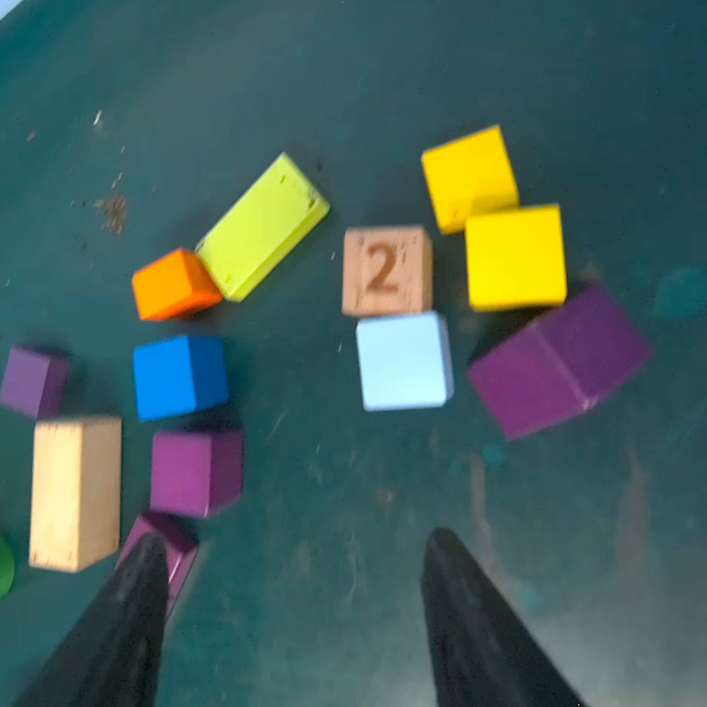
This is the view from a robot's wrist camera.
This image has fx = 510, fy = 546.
Say the depth of the pale blue cube at (403, 361). Reply in plain English.
=> The camera sees the pale blue cube at (403, 361) at a depth of 18.3 centimeters.
How wide should I open the fingers to get around the wooden cube at (384, 270)? Reply in plain English.
=> In reality, the wooden cube at (384, 270) is 3.3 centimeters wide.
Which has more distance from the camera: the purple oblong brick or the wooden cube at (384, 270)? Reply in plain English.
=> Between the wooden cube at (384, 270) and the purple oblong brick, the more distant from the lens is the wooden cube.
